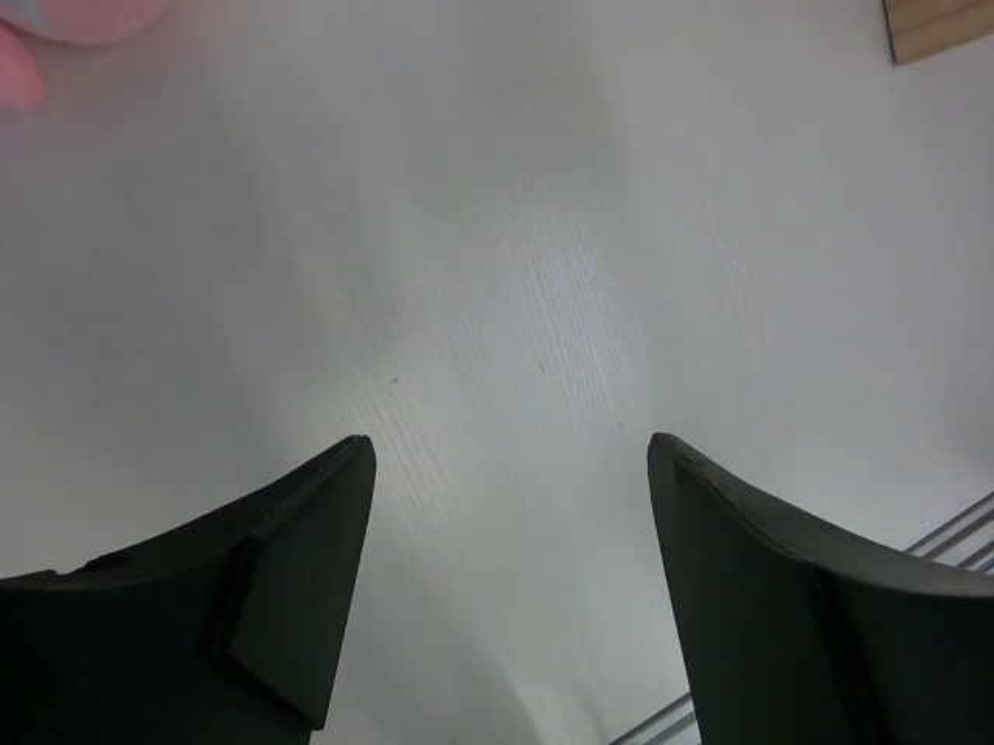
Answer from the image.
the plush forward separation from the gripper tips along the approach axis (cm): 18.1
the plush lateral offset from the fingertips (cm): left: 16.7
